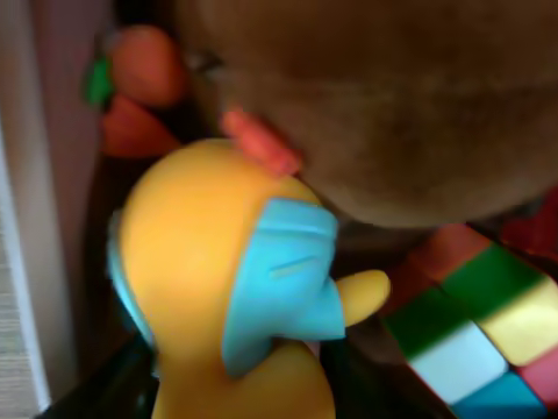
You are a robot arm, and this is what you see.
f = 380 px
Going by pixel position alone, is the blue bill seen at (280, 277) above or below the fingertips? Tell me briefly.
The blue bill seen at (280, 277) appears above the fingertips in the image.

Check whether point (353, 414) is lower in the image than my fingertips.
Yes.

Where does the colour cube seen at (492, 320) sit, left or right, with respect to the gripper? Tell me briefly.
Measured against the claw, the colour cube seen at (492, 320) lies right.

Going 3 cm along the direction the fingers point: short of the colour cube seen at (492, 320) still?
no

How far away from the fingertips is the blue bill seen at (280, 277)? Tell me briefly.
From the end effector fingertips to the blue bill seen at (280, 277) it is 3.0 cm.

